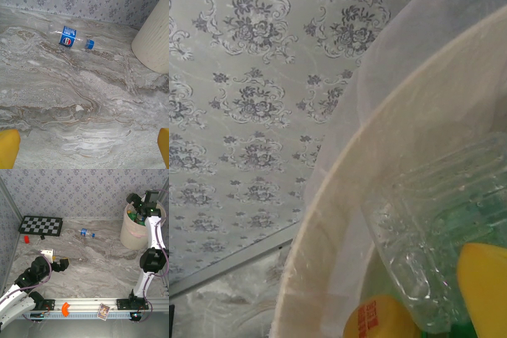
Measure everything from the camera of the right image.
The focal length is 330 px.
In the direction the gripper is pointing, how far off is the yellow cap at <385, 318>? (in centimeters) 2.1
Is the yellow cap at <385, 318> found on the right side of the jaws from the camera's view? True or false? True.
